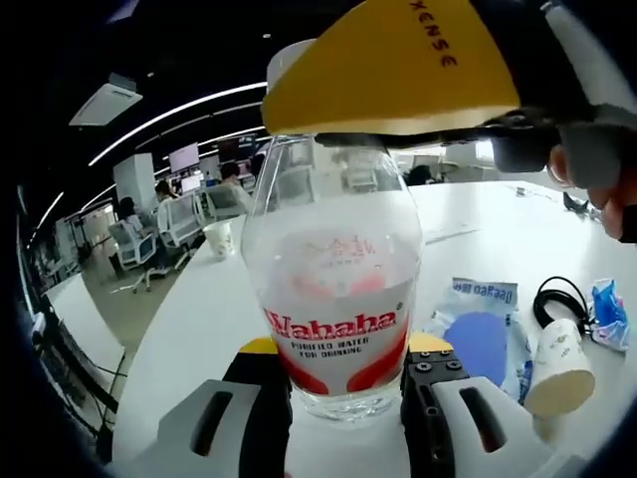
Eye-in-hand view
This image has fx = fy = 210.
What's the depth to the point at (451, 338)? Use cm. Approximately 17.9 centimeters.
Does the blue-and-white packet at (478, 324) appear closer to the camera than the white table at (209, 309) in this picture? Yes.
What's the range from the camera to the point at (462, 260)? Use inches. Estimated at 13.3 inches.
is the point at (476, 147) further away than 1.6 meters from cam Yes.
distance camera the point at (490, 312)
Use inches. 7.9 inches or so.
